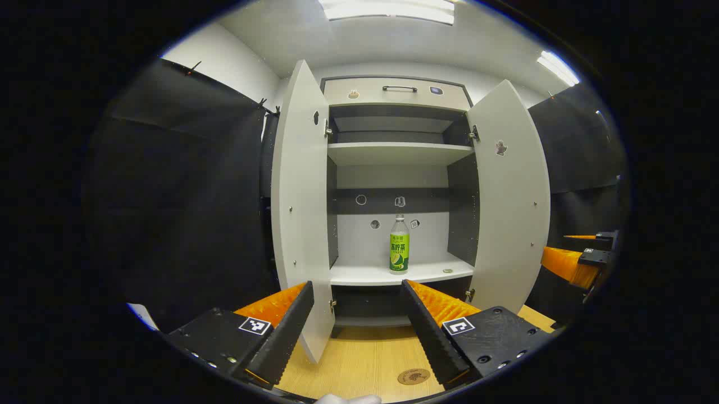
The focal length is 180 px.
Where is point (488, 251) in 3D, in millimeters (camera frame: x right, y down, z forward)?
(372, 151, 400)

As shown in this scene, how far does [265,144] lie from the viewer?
96.8 centimetres

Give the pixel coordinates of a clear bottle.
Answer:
(399, 245)

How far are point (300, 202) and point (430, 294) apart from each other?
0.252 meters

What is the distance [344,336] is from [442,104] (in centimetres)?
100.1

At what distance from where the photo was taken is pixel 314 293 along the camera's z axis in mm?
334

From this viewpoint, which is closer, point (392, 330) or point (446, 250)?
point (392, 330)

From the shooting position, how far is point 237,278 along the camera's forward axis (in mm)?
719

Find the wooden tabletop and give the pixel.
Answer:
(365, 353)

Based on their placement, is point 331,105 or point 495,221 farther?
point 331,105

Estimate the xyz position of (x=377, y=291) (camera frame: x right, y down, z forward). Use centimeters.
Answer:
(8.7, 44.3, 71.7)

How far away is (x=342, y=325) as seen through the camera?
464 mm

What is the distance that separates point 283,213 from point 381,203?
0.531 metres

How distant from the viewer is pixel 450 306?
8.9cm

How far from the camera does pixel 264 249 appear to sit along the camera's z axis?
0.926 m

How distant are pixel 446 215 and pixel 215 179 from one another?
1.092 m

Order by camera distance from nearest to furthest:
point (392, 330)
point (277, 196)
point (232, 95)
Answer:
point (277, 196) → point (392, 330) → point (232, 95)

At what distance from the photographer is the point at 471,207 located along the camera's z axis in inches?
20.71

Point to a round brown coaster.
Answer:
(414,377)

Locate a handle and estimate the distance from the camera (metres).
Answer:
(400,88), 0.448 metres

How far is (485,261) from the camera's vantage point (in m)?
0.409
